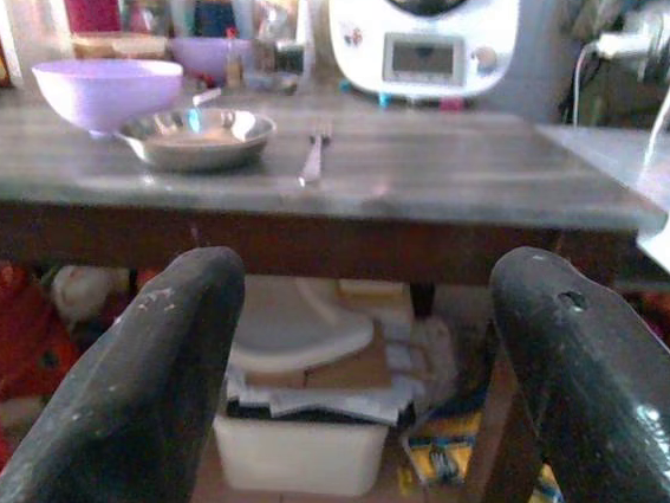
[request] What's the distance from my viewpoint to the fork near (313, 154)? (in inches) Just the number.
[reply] 17.6
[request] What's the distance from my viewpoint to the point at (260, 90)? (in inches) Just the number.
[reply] 29.3
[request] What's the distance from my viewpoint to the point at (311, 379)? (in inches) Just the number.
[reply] 31.4
